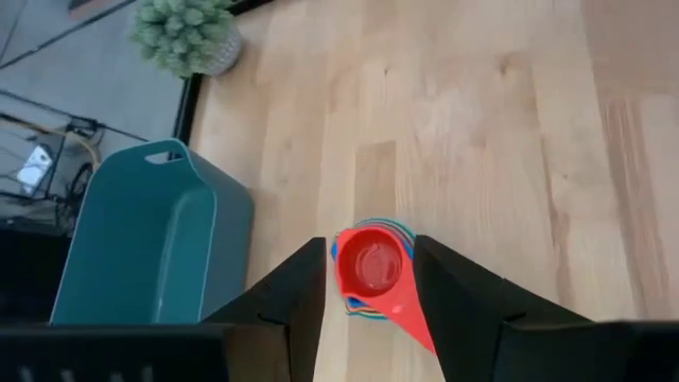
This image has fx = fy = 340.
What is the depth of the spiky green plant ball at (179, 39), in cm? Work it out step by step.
Physical span ≈ 15.0 cm
Endpoints: (132, 39), (242, 39)
Span in pixels = 242 - 132 = 110 px
Depth = focal length × physical span / span in pixels = 340 × 15.0 / 110 = 46.4 cm
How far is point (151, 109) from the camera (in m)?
2.315
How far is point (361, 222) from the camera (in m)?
0.374
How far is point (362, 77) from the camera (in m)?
0.426
